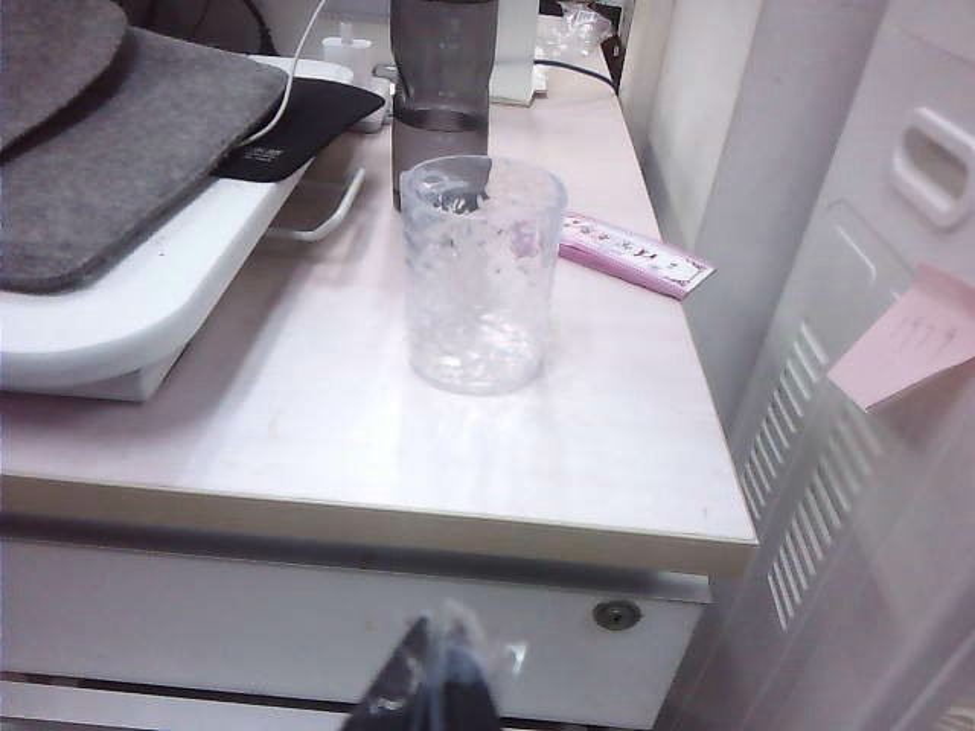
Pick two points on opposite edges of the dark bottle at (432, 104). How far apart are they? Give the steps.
Actual size ≈ 6.8 cm
Endpoints: (393, 104), (488, 104)
Apparent size = 488 − 393 = 95 px
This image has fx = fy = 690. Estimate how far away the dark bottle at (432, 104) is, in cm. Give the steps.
Distance = focal length × actual size / apparent size = 690 × 6.8 / 95 = 49.4 cm
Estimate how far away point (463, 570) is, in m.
0.332
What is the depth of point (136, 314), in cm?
30.3
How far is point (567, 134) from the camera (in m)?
0.710
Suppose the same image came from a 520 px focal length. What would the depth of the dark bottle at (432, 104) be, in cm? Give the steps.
Distance = focal length × actual size / apparent size = 520 × 6.8 / 95 = 37.2 cm
